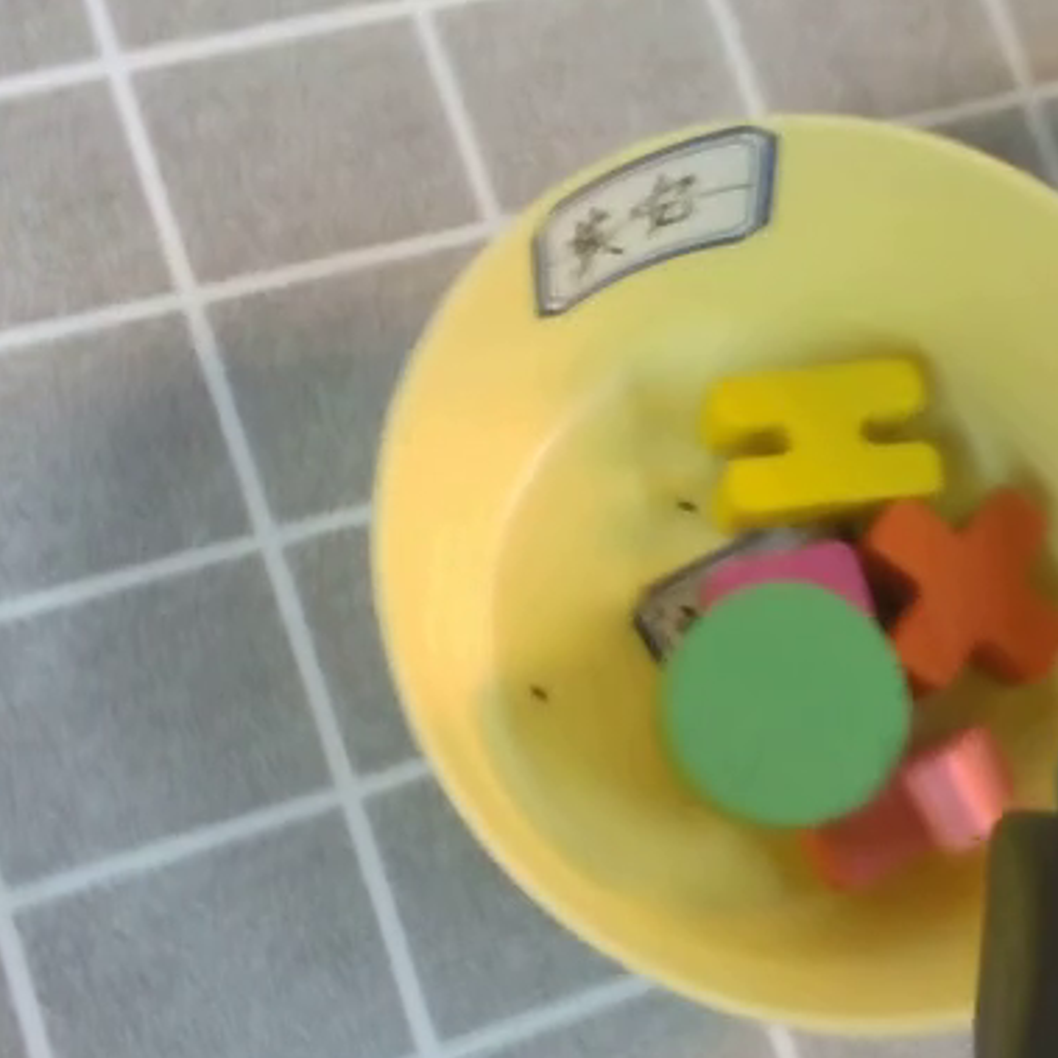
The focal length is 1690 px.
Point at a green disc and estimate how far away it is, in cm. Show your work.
Position in the image: (783, 685)
Edge pixels: (662, 704), (908, 704)
Span in the image = 908 - 662 = 246 px
True span ≈ 3.4 cm
Distance from the camera = focal length × true span / span in the image = 1690 × 3.4 / 246 = 23.4 cm
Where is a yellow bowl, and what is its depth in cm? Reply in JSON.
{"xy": [540, 473], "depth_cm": 25.0}
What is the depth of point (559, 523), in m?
0.250
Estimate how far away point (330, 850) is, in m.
0.236
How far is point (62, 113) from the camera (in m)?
0.256
